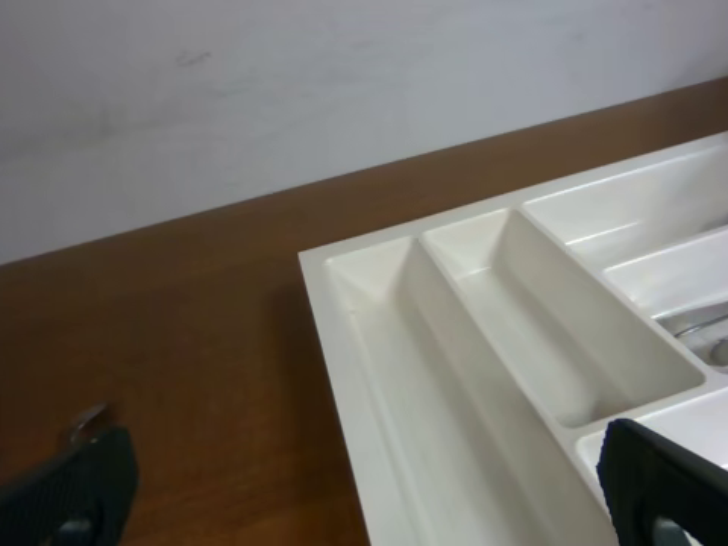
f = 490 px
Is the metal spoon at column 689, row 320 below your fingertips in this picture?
No.
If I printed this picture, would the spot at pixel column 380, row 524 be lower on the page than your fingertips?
Yes.
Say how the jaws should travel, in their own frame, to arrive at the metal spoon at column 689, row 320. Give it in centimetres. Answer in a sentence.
In the gripper frame, the offset from the fingertips to the metal spoon at column 689, row 320 is 20.6cm right, 9.4cm down and 20.1cm forward.
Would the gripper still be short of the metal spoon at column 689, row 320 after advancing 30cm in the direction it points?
no
